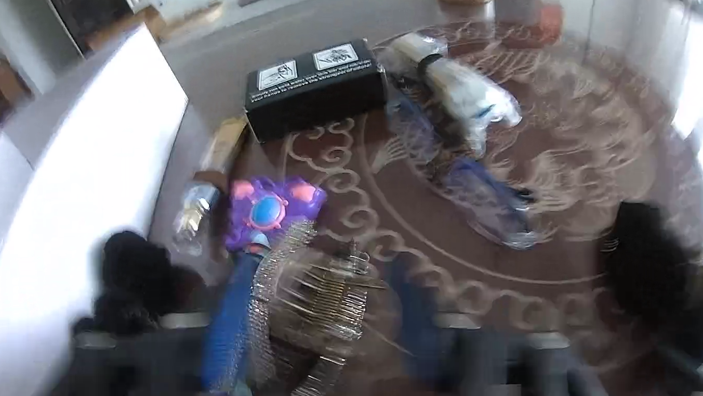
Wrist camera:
Prompt: To push the white board near column 66, row 181 off the nearer of the photo's left and right edges, which side of it do I poke, right or left?
Response: Right.

Prompt: For a narrow frame that holds only half the photo, right or left, which half should go in so the part of the white board near column 66, row 181 is excluded?
Response: Right.

